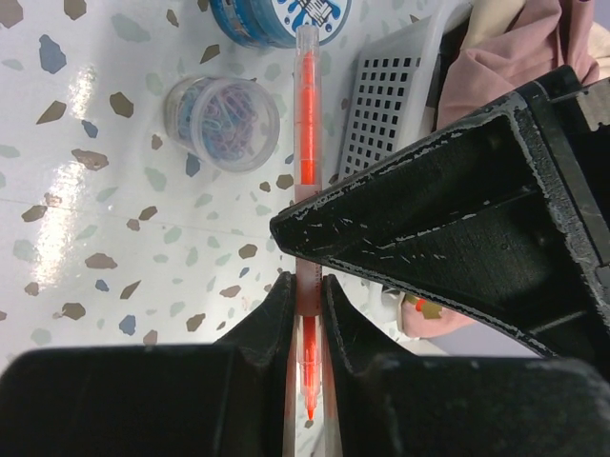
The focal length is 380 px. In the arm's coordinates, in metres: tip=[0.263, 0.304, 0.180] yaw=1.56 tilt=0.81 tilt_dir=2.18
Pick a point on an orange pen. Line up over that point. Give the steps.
Orange pen: pixel (308, 85)
Spot straight below the gripper: (156, 182)
Error right in the picture ≈ 0.007 m
Error up in the picture ≈ 0.071 m
Picture right, in the arm's axes = (cos(yaw), sin(yaw)) = (cos(1.56), sin(1.56)) = (0.011, 1.000)
Picture up, in the arm's axes = (-sin(yaw), cos(yaw)) = (-1.000, 0.011)
Move = error right × picture right + error up × picture up = 0.007 × (0.011, 1.000) + 0.071 × (-1.000, 0.011) = (-0.071, 0.008) m
New position = tip + move = (0.263, 0.304) + (-0.071, 0.008) = (0.192, 0.312) m
Distance to move = √((-0.071)² + 0.008²) = 0.071 m
Lined up to begin with (within 0.02 m)? 0.071 ≥ 0.02, so no
